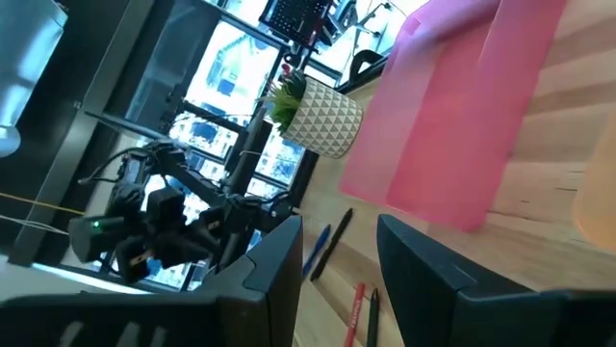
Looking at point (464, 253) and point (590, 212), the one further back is point (464, 253).
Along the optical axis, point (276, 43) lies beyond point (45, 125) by 0.90m.
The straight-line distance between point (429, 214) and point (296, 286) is 0.19m.
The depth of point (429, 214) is 0.25m.
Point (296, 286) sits 0.09m from the camera.
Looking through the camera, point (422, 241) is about 0.08m away.
